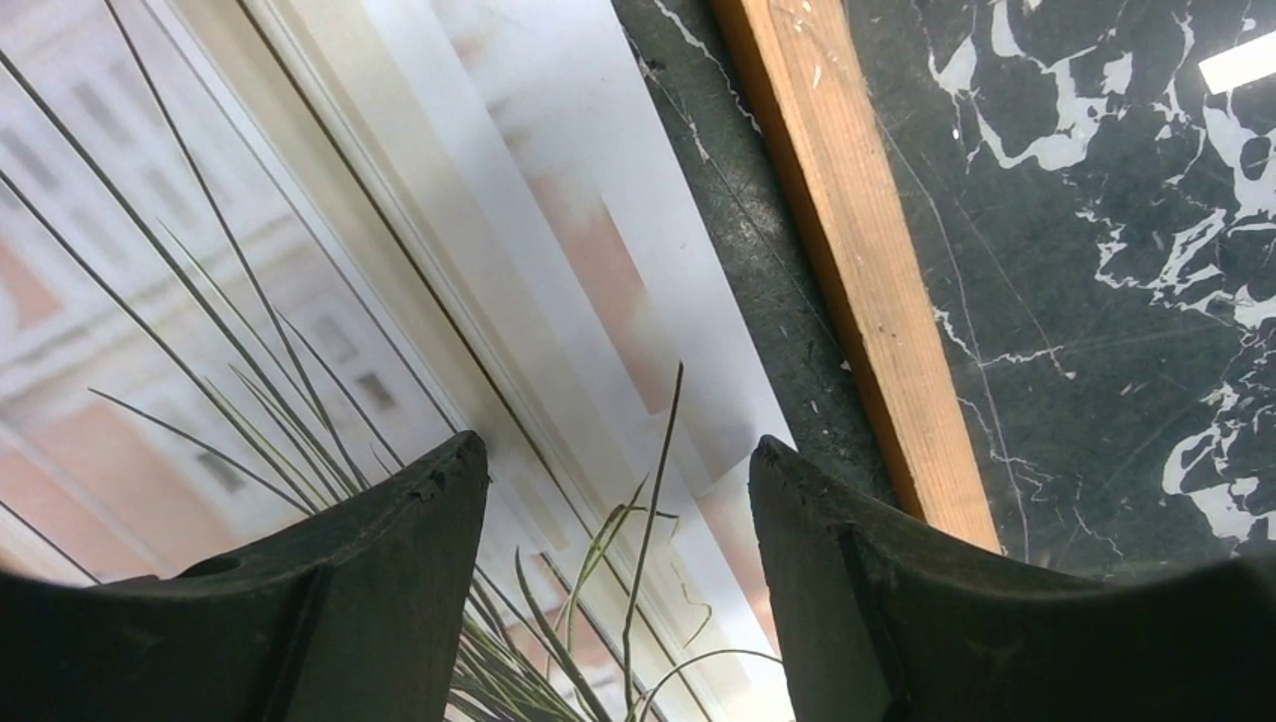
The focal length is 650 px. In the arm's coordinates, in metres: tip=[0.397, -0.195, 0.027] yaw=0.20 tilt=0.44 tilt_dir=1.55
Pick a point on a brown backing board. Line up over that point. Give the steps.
Brown backing board: pixel (786, 33)
Spot straight below the gripper: (614, 436)
Error right in the image ≈ 0.030 m
Error up in the image ≈ 0.085 m
Image right, in the arm's axes = (cos(yaw), sin(yaw)) = (cos(0.20), sin(0.20)) = (0.980, 0.199)
Image up, in the arm's axes = (-sin(yaw), cos(yaw)) = (-0.199, 0.980)
Move = error right · image right + error up · image up = 0.030 · (0.980, 0.199) + 0.085 · (-0.199, 0.980) = (0.012, 0.089) m
New position = tip + move = (0.397, -0.195) + (0.012, 0.089) = (0.409, -0.106) m
Length of the move = √(0.012² + 0.089²) = 0.090 m
Already lined up (within 0.02 m)? 0.090 ≥ 0.02, so no
